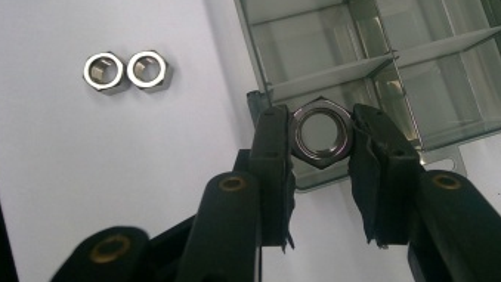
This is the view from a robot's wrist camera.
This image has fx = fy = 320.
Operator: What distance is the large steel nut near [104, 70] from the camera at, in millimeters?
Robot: I'd estimate 183 millimeters.
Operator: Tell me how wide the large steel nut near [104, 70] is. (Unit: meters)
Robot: Looks like 0.021 meters.
